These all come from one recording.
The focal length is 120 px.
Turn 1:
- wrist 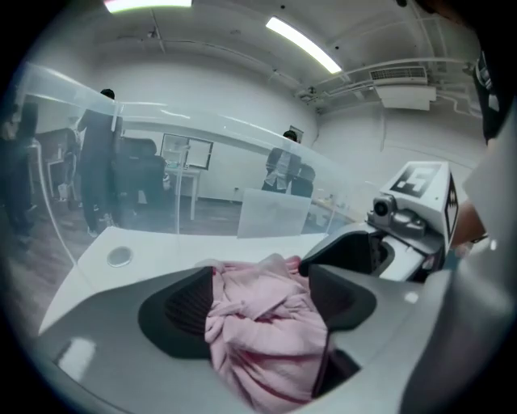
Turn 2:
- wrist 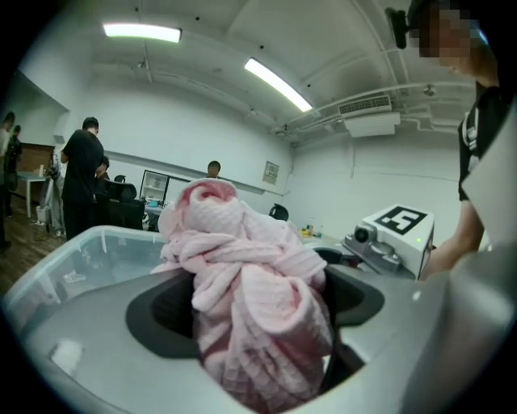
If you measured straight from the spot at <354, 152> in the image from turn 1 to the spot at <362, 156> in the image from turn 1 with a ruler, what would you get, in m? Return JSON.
{"value_m": 0.18}
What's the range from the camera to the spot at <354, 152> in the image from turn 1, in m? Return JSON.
{"value_m": 2.00}
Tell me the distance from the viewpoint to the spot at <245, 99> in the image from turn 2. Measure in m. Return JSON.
{"value_m": 2.01}
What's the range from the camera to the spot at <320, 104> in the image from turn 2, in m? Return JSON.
{"value_m": 1.94}
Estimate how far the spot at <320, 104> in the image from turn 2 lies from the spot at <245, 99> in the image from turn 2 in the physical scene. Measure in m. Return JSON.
{"value_m": 1.57}
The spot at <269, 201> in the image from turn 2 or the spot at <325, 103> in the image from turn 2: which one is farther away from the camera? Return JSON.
{"value": "spot at <269, 201> in the image from turn 2"}
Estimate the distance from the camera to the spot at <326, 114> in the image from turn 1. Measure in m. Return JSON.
{"value_m": 2.54}
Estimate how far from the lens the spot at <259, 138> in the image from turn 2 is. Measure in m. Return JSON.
{"value_m": 2.80}
